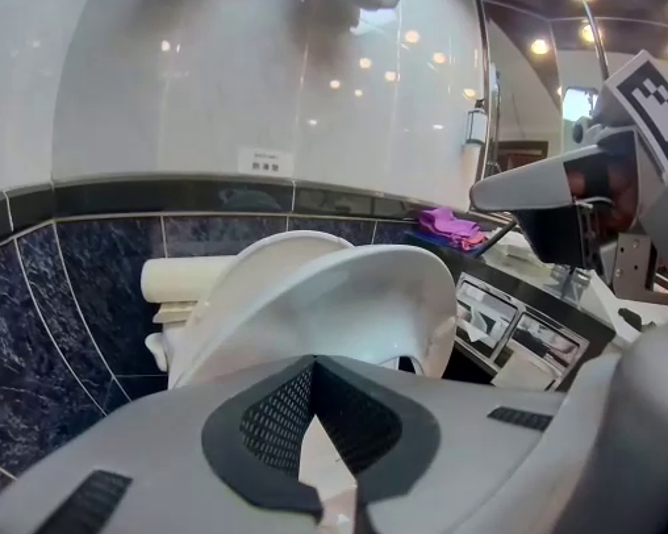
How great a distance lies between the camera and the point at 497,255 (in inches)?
15.76

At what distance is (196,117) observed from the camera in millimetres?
223

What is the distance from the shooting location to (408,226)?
558 millimetres

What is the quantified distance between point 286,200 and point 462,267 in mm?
423

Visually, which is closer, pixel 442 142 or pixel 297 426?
pixel 297 426

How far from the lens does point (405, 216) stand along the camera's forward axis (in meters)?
0.535

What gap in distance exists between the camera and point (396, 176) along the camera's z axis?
1.535 feet

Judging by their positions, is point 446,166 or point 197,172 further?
point 446,166

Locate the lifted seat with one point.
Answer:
[358, 291]

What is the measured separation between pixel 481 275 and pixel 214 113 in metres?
0.606

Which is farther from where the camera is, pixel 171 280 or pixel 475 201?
pixel 171 280

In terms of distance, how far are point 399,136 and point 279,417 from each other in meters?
0.551

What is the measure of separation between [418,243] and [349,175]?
27.6 cm

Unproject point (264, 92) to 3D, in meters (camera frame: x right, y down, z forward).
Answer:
(-0.112, -0.300, 0.257)

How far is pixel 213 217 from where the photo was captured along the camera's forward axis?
1.002 feet

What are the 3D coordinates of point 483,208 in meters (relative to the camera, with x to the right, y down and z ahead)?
(0.109, -0.041, 0.125)

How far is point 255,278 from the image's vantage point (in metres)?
0.195

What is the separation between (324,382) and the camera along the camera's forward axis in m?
0.095

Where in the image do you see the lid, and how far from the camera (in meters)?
[254, 265], 0.189 meters
